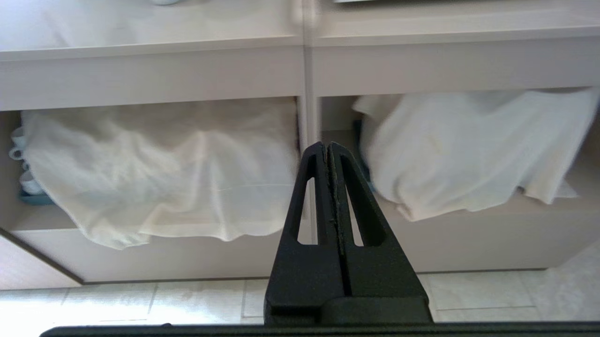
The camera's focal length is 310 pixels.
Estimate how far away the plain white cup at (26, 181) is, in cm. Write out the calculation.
Actual span ≈ 6.4 cm
Endpoints: (22, 174), (36, 194)
Apparent span = √((36 - 22)² + (194 - 174)²) = 24 px
Distance from the camera = focal length × actual span / apparent span = 310 × 6.4 / 24 = 82.7 cm
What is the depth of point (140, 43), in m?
0.422
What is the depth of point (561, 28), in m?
0.414
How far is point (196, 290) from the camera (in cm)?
107.3
